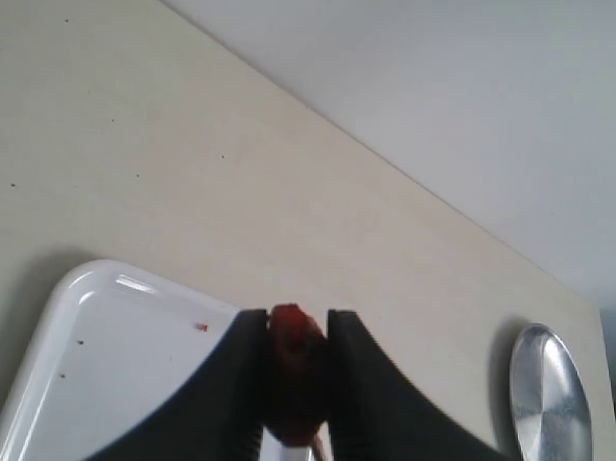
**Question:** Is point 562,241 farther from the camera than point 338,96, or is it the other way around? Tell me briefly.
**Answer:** point 562,241

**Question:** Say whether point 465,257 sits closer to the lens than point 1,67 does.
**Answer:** no

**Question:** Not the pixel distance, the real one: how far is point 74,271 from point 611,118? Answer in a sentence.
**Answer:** My estimate is 0.431 meters.

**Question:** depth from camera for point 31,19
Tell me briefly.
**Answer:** 0.300 meters.

